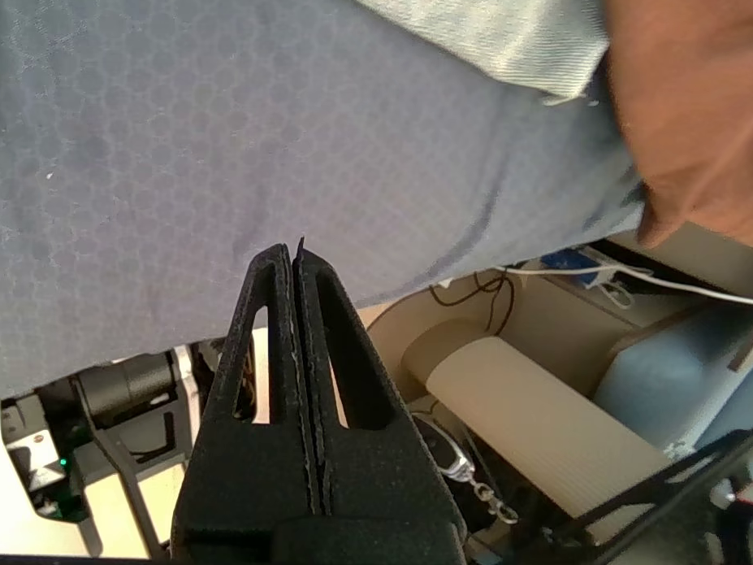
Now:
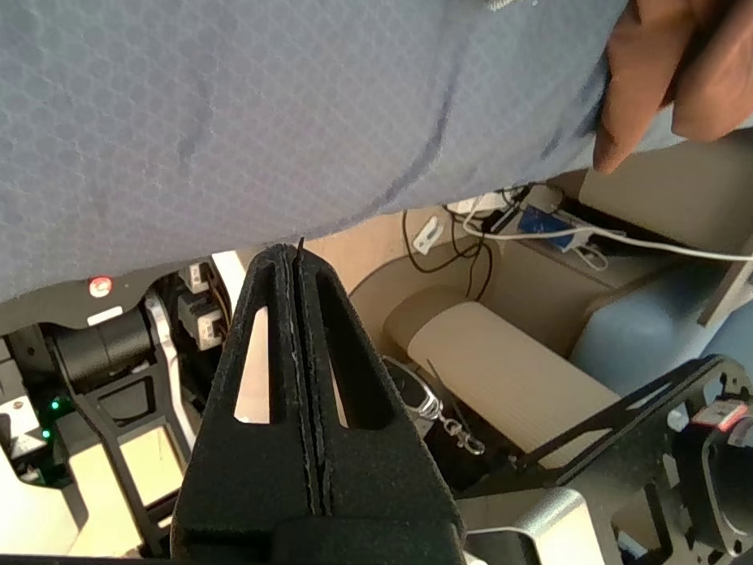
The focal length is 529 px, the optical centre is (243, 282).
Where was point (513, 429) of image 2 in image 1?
[534, 471]
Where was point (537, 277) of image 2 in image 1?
[560, 313]
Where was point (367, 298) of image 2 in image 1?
[385, 331]
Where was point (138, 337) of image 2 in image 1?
[159, 373]
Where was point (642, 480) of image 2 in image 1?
[684, 560]
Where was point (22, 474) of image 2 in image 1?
[39, 507]
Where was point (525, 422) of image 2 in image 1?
[550, 467]
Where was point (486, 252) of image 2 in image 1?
[507, 286]
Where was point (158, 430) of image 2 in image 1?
[177, 467]
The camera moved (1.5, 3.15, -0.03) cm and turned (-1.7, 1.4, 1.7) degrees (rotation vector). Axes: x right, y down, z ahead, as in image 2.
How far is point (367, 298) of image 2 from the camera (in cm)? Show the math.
Same point in image 1: (385, 331)
Lens distortion: small
Without the rotation = (385, 331) rotated by (1.7, -1.4, -1.7) degrees = (372, 311)
Shift in y = 311 − 298 = 13 px
Pixels from centre = 311 − 282 = 29 px
Depth = (focal length × move down − pixels from centre × move ahead) ÷ shift = (529 × 3.15 − 29 × (-0.03)) ÷ 13 = (1666.35 − (-0.87)) ÷ 13 = 1667.22 ÷ 13 = 128.2 cm
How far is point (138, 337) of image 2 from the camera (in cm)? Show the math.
Same point in image 1: (159, 373)
Lens distortion: small
Without the rotation = (159, 373) rotated by (1.7, -1.4, -1.7) degrees = (149, 360)
Shift in y = 360 − 337 = 23 px
Pixels from centre = 360 − 282 = 78 px
Depth = (focal length × move down − pixels from centre × move ahead) ÷ shift = (529 × 3.15 − 78 × (-0.03)) ÷ 23 = (1666.35 − (-2.34)) ÷ 23 = 1668.69 ÷ 23 = 72.6 cm
